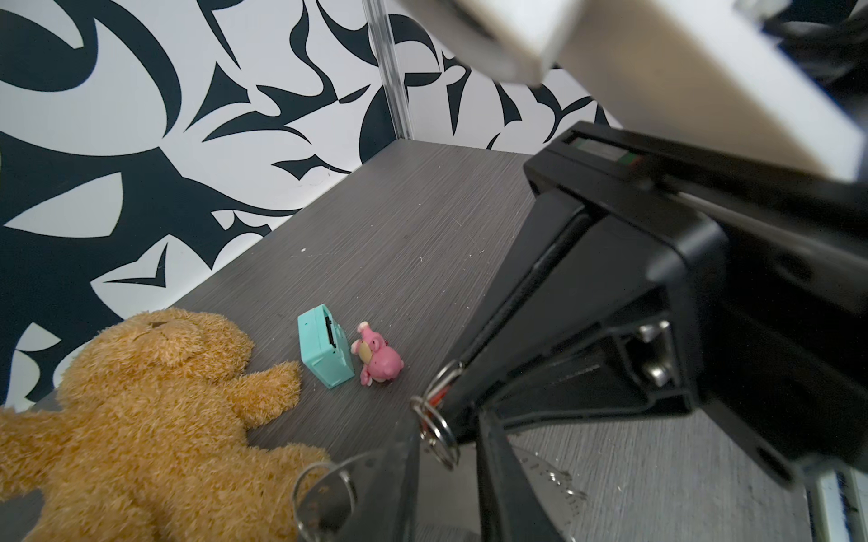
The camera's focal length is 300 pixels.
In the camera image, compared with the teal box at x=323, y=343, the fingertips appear lower.
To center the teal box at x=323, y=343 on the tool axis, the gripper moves 11.5 cm left and 11.2 cm down.
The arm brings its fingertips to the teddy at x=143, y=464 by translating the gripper 21.3 cm left, 13.0 cm down and 7.2 cm forward.
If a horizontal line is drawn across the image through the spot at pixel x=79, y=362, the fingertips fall below it.
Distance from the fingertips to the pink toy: 22.1 cm.
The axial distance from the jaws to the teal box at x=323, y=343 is 16.8 cm.
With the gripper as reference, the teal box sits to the left.
